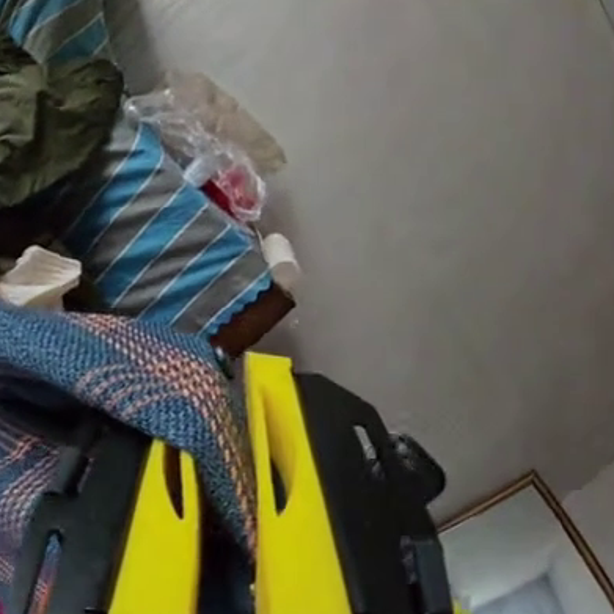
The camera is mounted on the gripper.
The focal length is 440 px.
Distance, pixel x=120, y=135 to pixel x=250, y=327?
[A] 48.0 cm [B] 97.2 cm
[A]

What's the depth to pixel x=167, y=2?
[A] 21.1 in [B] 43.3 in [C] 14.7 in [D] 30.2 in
[B]

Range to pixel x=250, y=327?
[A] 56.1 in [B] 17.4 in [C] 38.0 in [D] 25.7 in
[C]

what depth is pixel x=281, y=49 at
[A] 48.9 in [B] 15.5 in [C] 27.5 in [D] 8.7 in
[A]

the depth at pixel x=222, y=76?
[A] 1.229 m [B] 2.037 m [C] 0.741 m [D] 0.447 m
[A]

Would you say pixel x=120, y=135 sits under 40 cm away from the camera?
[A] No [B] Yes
[A]

